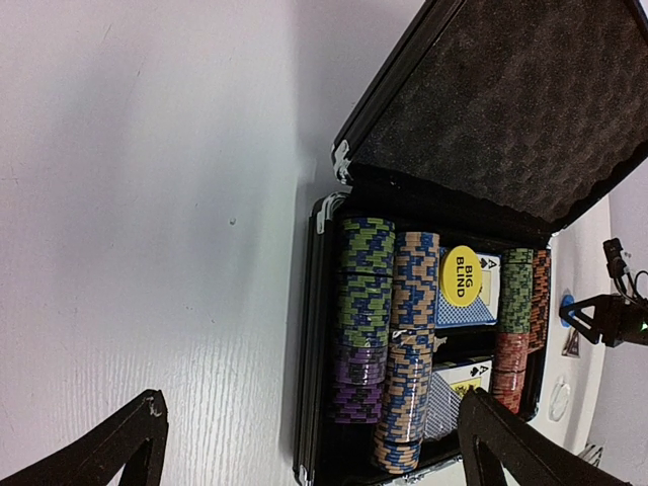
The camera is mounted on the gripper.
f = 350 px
- the yellow disc distance along gripper axis: 16.5cm
- the yellow disc lateral side: right
